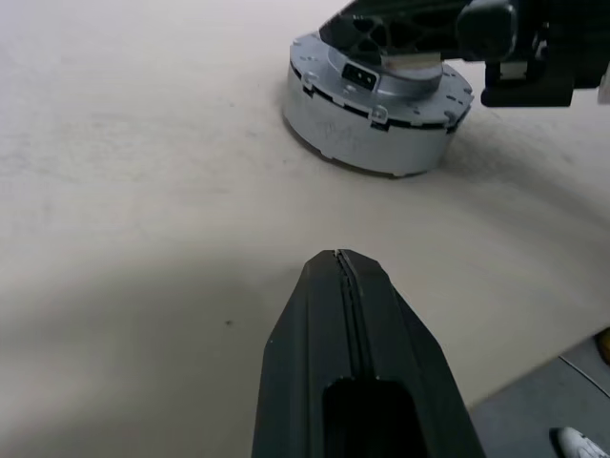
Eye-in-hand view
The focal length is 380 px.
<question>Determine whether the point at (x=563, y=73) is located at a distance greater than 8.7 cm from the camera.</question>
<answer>Yes</answer>
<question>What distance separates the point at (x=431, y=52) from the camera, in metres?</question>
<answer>0.14 m</answer>
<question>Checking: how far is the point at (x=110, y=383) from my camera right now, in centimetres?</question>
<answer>9 cm</answer>
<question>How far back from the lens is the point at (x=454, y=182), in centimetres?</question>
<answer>20 cm</answer>
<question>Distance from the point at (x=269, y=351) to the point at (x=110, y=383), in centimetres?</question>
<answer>5 cm</answer>
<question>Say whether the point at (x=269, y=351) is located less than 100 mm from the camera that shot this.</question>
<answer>Yes</answer>
